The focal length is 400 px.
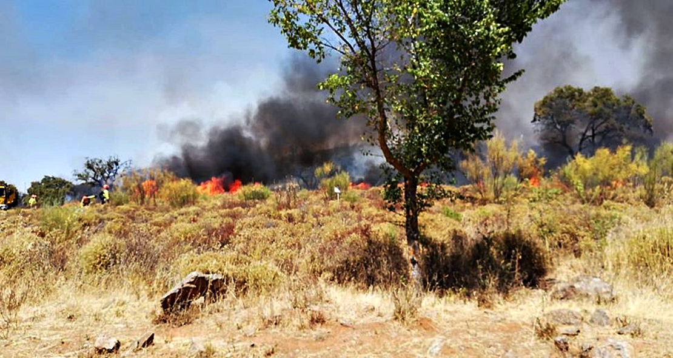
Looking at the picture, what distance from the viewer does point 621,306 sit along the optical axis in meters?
6.34

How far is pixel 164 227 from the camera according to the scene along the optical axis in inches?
558

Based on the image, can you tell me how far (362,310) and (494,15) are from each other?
224 inches

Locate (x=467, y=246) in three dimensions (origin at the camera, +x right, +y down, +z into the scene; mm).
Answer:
(3179, 1630, 9648)

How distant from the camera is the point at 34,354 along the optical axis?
15.2 feet

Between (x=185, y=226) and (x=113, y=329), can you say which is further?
(x=185, y=226)

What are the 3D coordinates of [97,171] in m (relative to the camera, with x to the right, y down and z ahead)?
(-37.61, -1.19, 62.50)

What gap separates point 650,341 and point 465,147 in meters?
4.30

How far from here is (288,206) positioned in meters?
17.9

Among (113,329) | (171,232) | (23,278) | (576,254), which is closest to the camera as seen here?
(113,329)

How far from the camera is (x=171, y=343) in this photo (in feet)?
16.5

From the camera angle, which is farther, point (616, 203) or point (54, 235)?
point (616, 203)

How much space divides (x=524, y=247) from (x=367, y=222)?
16.1ft

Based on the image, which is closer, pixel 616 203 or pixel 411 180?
pixel 411 180

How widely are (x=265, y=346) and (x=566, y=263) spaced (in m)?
7.49

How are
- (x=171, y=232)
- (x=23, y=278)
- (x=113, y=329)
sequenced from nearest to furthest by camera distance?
(x=113, y=329) < (x=23, y=278) < (x=171, y=232)

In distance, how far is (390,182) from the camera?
8711mm

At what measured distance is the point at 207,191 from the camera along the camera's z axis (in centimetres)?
2998

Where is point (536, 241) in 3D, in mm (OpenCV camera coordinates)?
(4885, 1520, 9695)

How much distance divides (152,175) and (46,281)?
20.8 meters

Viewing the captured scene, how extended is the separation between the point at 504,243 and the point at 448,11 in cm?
575

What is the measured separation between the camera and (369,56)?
7.52 meters

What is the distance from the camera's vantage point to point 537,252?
9.41 meters
